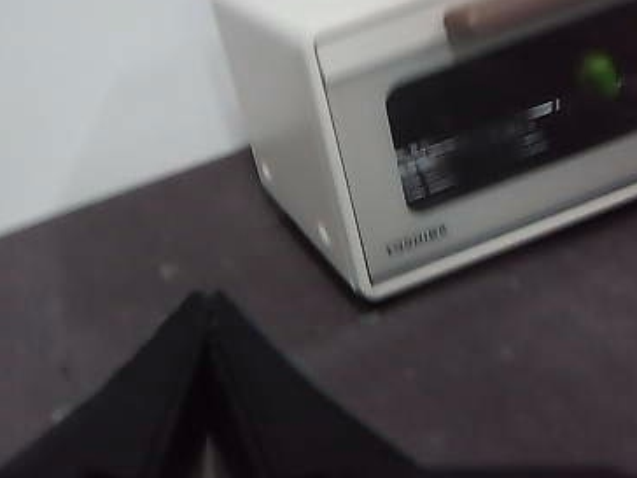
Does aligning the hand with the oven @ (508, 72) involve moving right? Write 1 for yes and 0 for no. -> 1
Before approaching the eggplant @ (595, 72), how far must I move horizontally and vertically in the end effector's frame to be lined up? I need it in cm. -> It's 23 cm to the right and 5 cm down.
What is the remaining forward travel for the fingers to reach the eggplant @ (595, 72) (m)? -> Something like 0.37 m.
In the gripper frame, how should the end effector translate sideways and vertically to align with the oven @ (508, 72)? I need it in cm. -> To center the oven @ (508, 72) on the tool axis, the gripper moves 18 cm to the right and 5 cm down.
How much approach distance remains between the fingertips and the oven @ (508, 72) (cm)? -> Estimated 35 cm.
